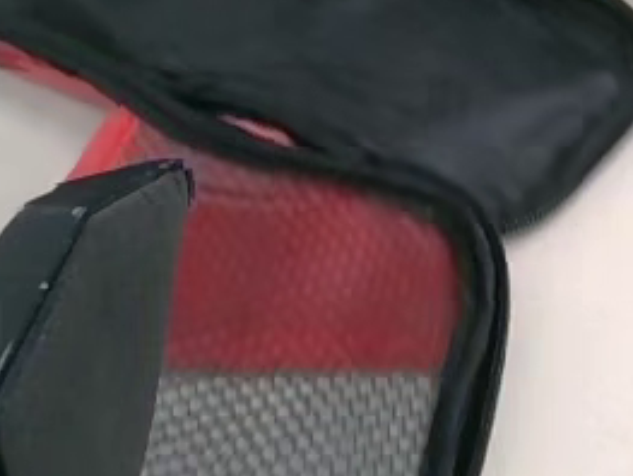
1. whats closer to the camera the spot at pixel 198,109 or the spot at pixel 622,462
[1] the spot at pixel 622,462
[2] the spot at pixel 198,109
[1]
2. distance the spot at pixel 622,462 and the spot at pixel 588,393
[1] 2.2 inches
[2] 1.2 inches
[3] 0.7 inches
[3]
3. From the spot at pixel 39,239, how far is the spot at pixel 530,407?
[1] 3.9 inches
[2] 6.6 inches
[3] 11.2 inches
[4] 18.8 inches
[2]
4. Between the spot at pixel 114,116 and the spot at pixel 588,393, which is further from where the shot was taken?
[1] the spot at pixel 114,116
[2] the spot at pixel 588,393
[1]
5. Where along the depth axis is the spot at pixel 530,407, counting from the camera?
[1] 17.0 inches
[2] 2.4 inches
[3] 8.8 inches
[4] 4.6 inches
[3]
